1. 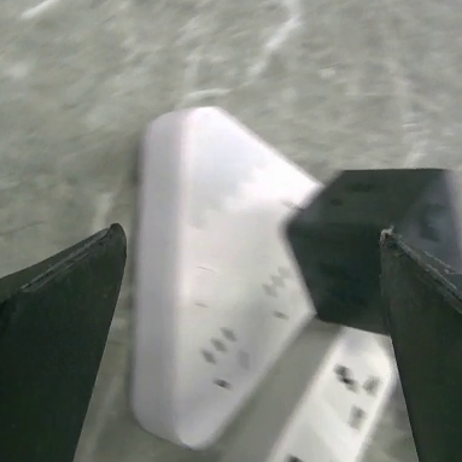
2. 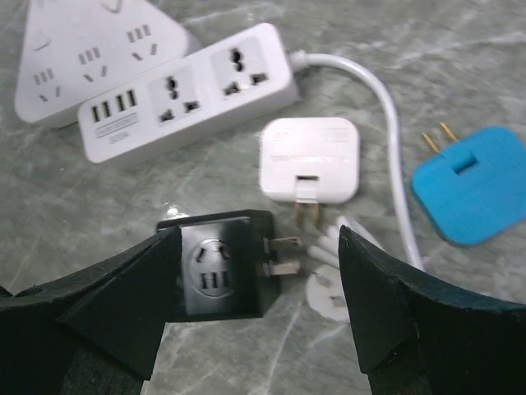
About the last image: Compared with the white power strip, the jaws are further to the right in the image.
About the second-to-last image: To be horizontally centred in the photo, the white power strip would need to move left.
